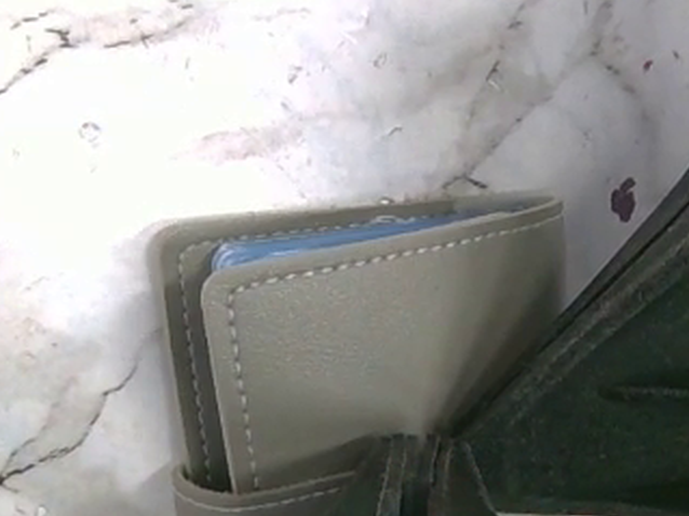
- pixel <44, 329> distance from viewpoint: 6 inches
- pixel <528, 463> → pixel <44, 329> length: 3 inches
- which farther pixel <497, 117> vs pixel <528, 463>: Pixel <497, 117>
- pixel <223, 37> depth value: 6 inches
